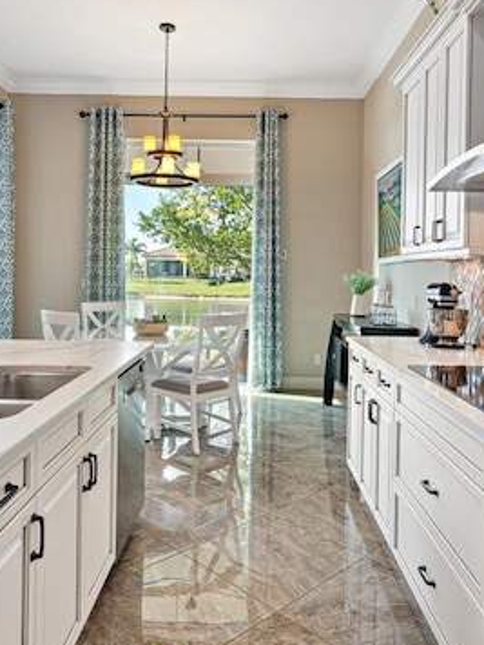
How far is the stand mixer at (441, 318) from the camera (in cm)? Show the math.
Opposite edges: (444, 281), (444, 347)
Physical span: about 34.2 cm
Span in the image = 347 - 281 = 66 px
Focal length: about 580 px
Distance from the camera = focal length * physical span / span in the image = 580 * 34.2 / 66 = 300.5 cm
